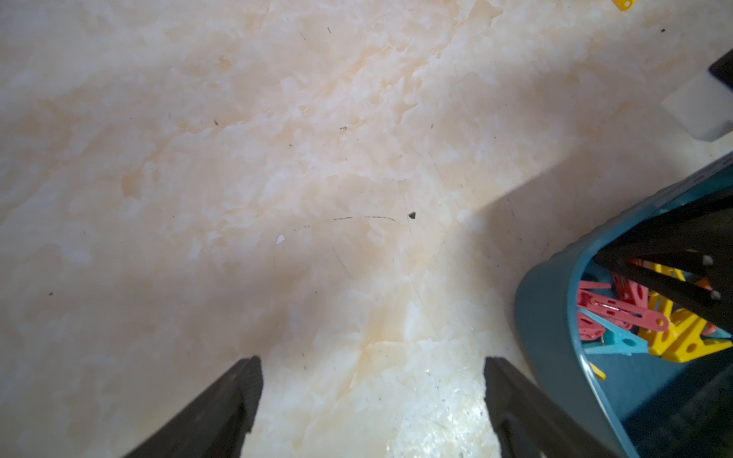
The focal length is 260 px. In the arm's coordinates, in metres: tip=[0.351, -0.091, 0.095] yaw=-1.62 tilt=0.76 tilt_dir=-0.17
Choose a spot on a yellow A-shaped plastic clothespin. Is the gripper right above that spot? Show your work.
Yellow A-shaped plastic clothespin: at (660, 341)
Where the gripper would land: (353, 341)
Error right in the image ≈ 0.225 m
Error up in the image ≈ -0.003 m
Image right, in the arm's axes = (cos(yaw), sin(yaw)) = (cos(-1.62), sin(-1.62)) = (-0.049, -0.999)
Image up, in the arm's axes = (-sin(yaw), cos(yaw)) = (0.999, -0.049)
Move = error right · image right + error up · image up = 0.225 · (-0.049, -0.999) + (-0.003) · (0.999, -0.049) = (-0.014, -0.225) m
New position = tip + move = (0.351, -0.091) + (-0.014, -0.225) = (0.337, -0.316) m
Distance to move = √((-0.014)² + (-0.225)²) = 0.225 m
Lined up (within 0.02 m)? 0.225 ≥ 0.02, so no
